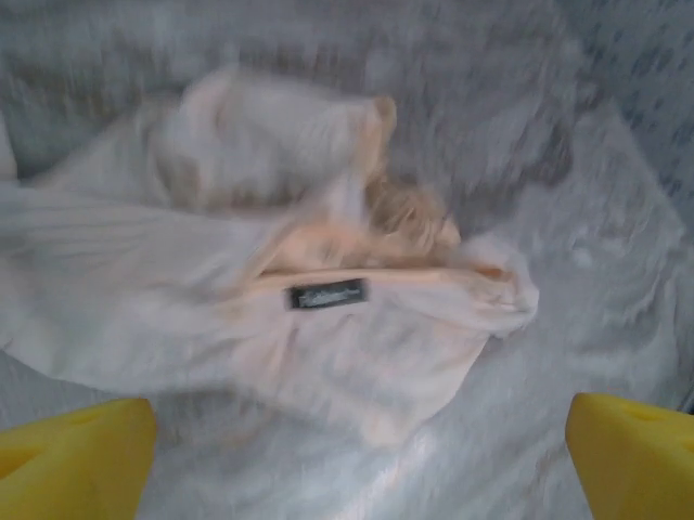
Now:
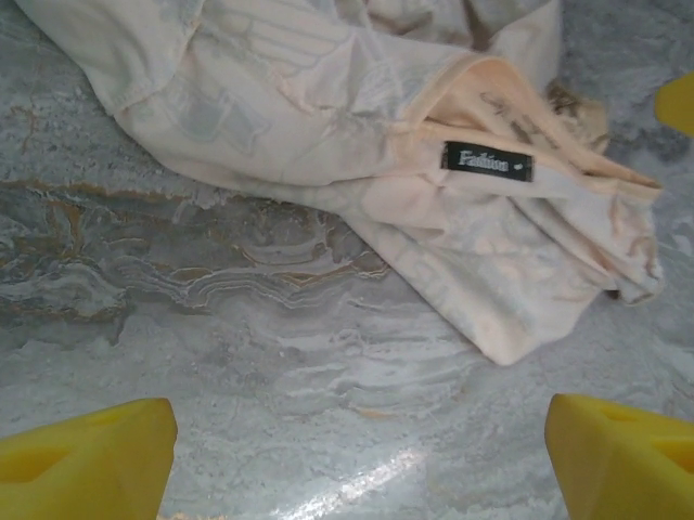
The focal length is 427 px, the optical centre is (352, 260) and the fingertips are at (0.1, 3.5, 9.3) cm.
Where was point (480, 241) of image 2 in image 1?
[344, 361]
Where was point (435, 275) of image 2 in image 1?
[313, 399]
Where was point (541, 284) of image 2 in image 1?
[416, 366]
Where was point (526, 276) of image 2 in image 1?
[397, 368]
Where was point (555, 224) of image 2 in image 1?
[411, 317]
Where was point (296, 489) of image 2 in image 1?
out of view
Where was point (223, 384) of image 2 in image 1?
out of view
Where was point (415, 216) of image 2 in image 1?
[274, 364]
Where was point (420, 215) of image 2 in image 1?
[278, 361]
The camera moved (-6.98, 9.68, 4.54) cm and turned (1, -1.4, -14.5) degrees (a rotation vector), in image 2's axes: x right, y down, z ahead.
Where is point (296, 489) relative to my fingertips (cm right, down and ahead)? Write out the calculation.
Match in image 1: out of view, so can't triangulate
Depth by eye ≈ 19.8 cm
Right of the camera = (x - centre x) * depth / focal length = (296 - 352) * 19.8 / 427 = -2.6 cm
Down from the camera = (y - centre y) * depth / focal length = (489 - 260) * 19.8 / 427 = 10.6 cm
From the fingertips = (right, down, depth) - fingertips = (-2.6, 10.6, 19.8) - (0.1, 3.5, 9.3) = (-2.7, 7.1, 10.5) cm
Would closing now pinch that exact spot? no
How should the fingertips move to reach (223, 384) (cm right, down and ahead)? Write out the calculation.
Match in image 1: out of view, so can't triangulate
Depth by eye ≈ 19.1 cm
Right of the camera = (x - centre x) * depth / focal length = (223 - 352) * 19.1 / 427 = -5.8 cm
Down from the camera = (y - centre y) * depth / focal length = (384 - 260) * 19.1 / 427 = 5.5 cm
From the fingertips = (right, down, depth) - fingertips = (-5.8, 5.5, 19.1) - (0.1, 3.5, 9.3) = (-5.9, 2.0, 9.8) cm
Would closing now pinch that exact spot? no
